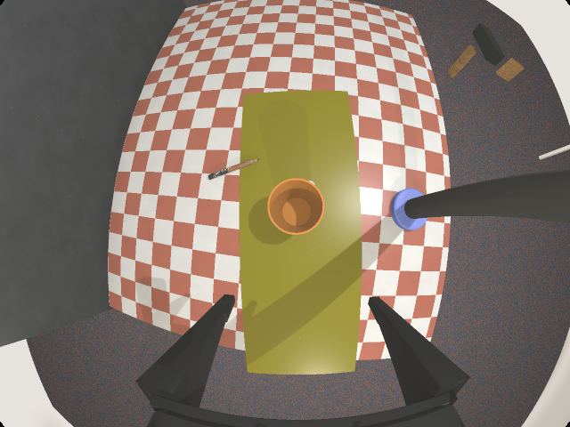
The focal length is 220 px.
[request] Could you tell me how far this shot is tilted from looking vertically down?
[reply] ~6 degrees.
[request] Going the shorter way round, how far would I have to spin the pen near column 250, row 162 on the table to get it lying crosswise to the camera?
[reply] ~18 degrees.
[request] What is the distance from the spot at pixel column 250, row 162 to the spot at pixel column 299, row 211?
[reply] ~14.4 centimetres.
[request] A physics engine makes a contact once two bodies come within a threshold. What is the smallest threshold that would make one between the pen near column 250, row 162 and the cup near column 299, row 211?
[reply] ~10.2 centimetres.
